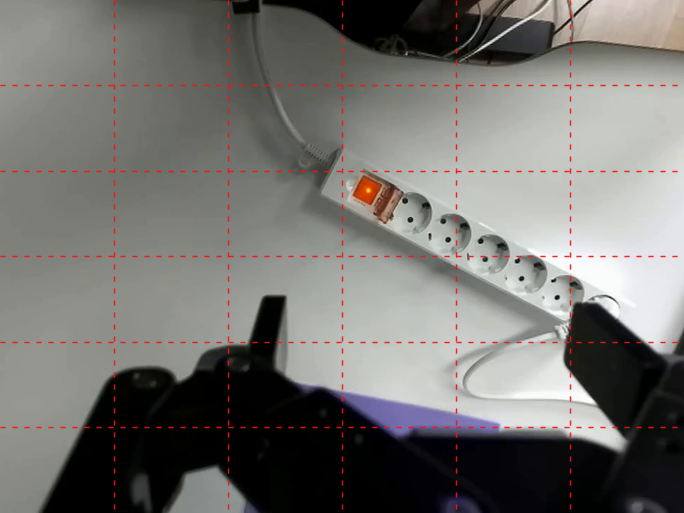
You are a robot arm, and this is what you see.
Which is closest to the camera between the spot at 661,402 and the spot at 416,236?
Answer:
the spot at 661,402
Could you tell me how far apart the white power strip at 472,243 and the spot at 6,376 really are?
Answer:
roughly 50.7 cm
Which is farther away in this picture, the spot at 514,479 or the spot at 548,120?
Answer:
the spot at 548,120
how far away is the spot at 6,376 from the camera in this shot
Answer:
roughly 55.6 cm
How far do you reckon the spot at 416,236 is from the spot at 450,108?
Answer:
roughly 12.4 cm
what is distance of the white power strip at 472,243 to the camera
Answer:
roughly 48.8 cm
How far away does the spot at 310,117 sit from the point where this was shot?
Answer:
roughly 49.2 cm
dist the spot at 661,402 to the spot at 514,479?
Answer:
roughly 3.4 cm
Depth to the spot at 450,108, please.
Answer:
roughly 49.4 cm
